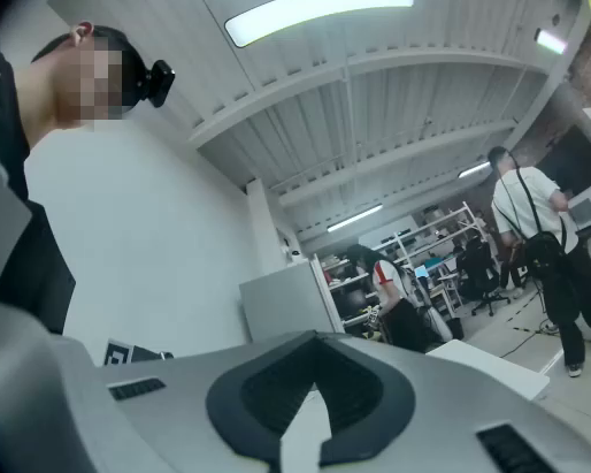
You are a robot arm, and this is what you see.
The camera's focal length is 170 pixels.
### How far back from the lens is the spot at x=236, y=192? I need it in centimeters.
It's roughly 195.3 cm from the lens.

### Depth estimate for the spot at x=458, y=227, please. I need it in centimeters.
The spot at x=458, y=227 sits about 320.4 cm away.

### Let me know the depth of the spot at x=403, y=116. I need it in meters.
Maybe 1.802 m.

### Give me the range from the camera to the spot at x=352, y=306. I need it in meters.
The depth is 3.038 m.

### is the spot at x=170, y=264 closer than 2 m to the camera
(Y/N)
Y

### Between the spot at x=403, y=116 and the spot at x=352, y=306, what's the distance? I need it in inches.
Approximately 127.0 in.

